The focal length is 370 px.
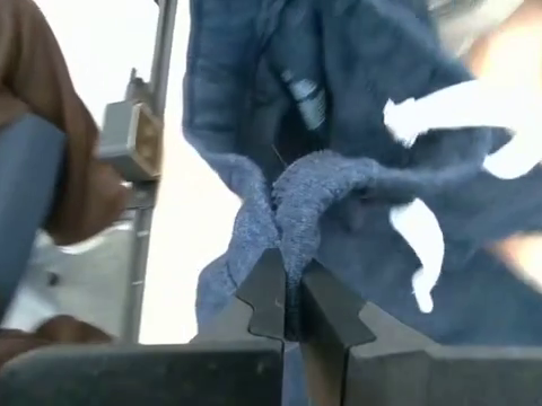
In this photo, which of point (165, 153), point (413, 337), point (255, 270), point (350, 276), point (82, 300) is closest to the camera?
point (413, 337)

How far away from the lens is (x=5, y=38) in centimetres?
53.2

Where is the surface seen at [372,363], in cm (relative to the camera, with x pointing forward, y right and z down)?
(5.2, 1.4, 2.3)

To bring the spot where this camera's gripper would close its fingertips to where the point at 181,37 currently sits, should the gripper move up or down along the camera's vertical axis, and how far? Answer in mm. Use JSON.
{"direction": "up", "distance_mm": 177}

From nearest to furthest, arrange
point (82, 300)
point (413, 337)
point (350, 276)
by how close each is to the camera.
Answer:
point (413, 337), point (350, 276), point (82, 300)

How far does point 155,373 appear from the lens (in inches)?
1.38

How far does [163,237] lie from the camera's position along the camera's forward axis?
0.267 meters

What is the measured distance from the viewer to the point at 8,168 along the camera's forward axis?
21.87 inches

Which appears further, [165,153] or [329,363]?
[165,153]

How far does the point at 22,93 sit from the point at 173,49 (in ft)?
1.302

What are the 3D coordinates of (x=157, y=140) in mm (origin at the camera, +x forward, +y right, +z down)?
(286, -90, -49)

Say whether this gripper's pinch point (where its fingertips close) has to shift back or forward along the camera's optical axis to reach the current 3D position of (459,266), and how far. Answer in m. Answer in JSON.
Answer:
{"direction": "forward", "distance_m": 0.120}

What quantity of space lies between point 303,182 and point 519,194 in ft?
0.599

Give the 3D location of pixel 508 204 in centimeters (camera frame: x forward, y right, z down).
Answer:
(23.2, 14.6, 0.1)

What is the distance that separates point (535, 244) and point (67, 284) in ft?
3.089

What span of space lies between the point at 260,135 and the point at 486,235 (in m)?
0.150

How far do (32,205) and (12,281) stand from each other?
12.3cm

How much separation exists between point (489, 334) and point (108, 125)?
27.2 centimetres

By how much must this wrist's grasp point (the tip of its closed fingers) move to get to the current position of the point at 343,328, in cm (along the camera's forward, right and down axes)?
(-4.5, 0.7, 0.3)

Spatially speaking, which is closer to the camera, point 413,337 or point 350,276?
point 413,337

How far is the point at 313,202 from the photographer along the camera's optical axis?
0.114 metres

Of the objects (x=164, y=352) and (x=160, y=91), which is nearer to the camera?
(x=164, y=352)

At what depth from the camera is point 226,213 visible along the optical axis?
27.0 centimetres

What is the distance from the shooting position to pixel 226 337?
2.34 inches

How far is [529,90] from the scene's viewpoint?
289mm

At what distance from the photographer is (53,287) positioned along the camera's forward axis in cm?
88.0

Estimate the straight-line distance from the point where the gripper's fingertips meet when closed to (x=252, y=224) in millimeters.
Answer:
18
